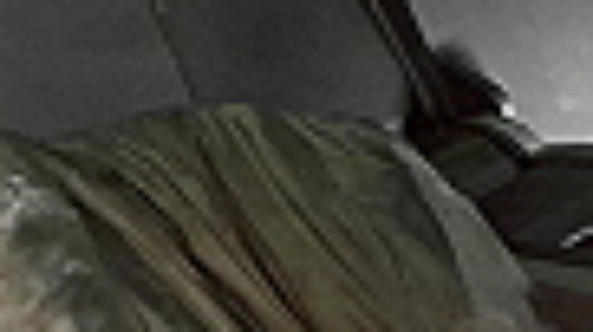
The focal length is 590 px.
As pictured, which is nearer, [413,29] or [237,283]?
[237,283]

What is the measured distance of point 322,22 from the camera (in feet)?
1.581

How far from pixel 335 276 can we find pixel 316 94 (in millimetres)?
342

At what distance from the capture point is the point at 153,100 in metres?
0.421

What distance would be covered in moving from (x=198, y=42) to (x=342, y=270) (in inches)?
13.36

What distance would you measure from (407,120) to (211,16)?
0.179 m

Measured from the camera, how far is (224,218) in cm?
15.2

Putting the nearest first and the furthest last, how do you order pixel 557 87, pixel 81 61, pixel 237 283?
pixel 237 283
pixel 81 61
pixel 557 87

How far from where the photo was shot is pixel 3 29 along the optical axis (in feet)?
1.246

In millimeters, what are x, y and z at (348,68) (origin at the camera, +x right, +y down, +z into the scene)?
(42, -80, 484)

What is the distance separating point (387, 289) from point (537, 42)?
0.473 metres

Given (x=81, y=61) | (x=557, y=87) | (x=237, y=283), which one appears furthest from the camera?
(x=557, y=87)

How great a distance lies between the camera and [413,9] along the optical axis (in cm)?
50.2

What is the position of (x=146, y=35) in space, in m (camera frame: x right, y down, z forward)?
(-0.107, -0.093, 0.426)

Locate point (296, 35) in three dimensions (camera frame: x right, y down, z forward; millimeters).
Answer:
(0, -104, 474)

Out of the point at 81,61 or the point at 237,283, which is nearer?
the point at 237,283

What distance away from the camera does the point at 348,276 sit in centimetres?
14.0

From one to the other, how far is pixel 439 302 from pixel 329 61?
36.6cm

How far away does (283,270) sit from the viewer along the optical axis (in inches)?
5.59

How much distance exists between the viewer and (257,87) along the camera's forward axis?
45.8 centimetres

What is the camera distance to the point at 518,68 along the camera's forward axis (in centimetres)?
53.2

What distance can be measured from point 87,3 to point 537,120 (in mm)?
386
